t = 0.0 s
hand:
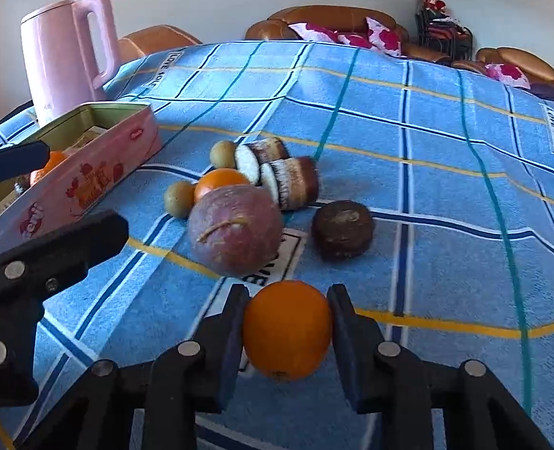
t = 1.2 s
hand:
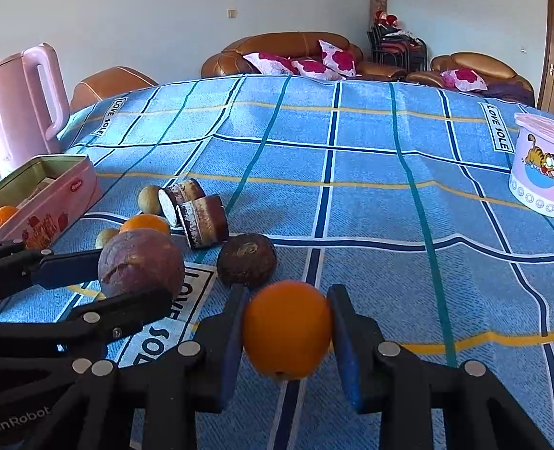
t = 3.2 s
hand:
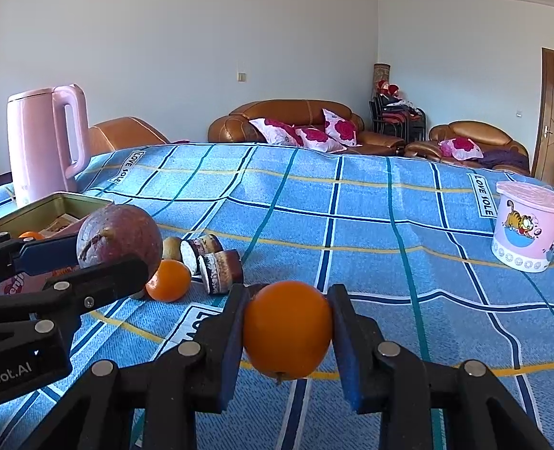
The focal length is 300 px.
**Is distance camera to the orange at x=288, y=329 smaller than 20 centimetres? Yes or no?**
Yes.

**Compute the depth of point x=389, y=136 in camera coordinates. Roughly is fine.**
338 centimetres.

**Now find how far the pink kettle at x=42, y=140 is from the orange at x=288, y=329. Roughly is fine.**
54 centimetres.

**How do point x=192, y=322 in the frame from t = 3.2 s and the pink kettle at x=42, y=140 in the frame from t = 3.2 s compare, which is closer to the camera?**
Point x=192, y=322 in the frame from t = 3.2 s.

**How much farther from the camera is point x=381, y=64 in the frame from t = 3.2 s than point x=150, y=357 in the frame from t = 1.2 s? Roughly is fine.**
378 centimetres.

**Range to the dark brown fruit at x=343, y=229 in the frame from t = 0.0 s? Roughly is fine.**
16 centimetres.

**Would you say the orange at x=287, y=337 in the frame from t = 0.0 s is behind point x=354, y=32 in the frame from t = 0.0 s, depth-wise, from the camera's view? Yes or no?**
No.

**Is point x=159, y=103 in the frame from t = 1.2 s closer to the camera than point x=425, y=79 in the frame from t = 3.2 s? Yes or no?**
Yes.

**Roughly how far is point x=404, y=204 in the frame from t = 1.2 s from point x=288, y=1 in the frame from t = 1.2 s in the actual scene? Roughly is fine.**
335 centimetres.

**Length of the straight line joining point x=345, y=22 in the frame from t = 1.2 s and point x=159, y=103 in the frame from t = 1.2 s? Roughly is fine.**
387 centimetres.

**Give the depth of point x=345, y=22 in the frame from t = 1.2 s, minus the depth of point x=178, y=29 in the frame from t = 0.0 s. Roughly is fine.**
207 centimetres.

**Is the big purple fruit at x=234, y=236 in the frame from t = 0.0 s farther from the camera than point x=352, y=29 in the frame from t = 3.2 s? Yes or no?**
No.

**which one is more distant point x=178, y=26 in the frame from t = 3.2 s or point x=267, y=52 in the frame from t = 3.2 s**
Point x=267, y=52 in the frame from t = 3.2 s.

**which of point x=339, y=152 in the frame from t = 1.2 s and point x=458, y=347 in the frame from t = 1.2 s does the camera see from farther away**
Point x=339, y=152 in the frame from t = 1.2 s.

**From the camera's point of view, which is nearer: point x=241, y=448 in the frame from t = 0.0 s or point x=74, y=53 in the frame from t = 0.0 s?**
Point x=241, y=448 in the frame from t = 0.0 s.

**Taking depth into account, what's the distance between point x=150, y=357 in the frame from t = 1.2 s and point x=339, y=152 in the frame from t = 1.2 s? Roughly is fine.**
26 centimetres.

